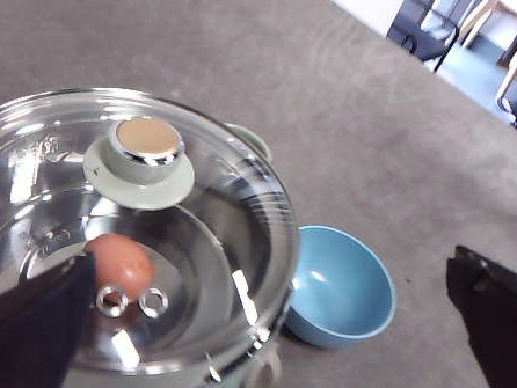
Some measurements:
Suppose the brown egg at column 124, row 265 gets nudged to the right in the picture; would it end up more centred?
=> yes
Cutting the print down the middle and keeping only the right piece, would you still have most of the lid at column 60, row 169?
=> no
